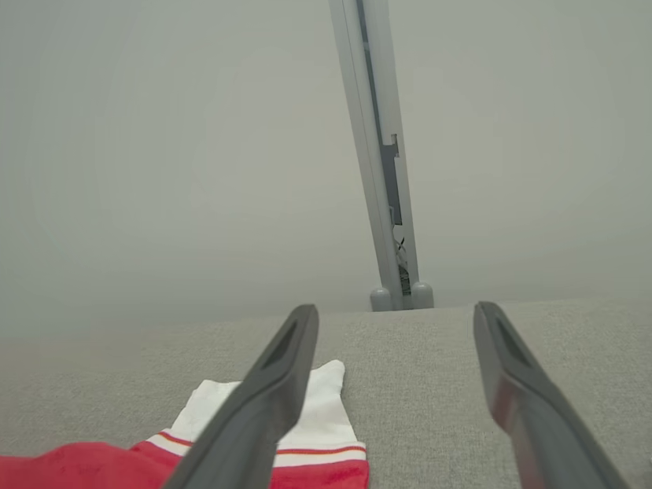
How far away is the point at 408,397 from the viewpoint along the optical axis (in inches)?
11.11

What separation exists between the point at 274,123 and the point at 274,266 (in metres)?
0.24

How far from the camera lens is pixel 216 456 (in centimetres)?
6.5

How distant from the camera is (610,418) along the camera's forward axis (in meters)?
0.22

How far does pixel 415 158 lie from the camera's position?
599mm

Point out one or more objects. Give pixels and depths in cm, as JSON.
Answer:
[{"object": "grey metal post", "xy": [377, 139], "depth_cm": 61.5}]

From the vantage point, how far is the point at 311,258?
706 millimetres

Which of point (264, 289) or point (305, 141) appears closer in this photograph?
point (305, 141)

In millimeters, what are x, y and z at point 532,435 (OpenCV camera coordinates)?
(38, 36, 65)

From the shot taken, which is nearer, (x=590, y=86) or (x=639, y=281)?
(x=590, y=86)

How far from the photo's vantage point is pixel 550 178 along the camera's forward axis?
0.56 metres

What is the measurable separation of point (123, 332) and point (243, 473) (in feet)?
1.67

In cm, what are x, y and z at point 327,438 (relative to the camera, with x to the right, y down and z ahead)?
(0.0, 13.2, 25.5)

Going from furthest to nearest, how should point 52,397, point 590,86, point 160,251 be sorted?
point 160,251 > point 590,86 > point 52,397

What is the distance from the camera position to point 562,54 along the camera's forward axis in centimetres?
49.4

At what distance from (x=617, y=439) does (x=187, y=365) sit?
0.37 metres

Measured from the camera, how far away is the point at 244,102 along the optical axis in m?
0.63

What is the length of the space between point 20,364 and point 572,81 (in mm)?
784
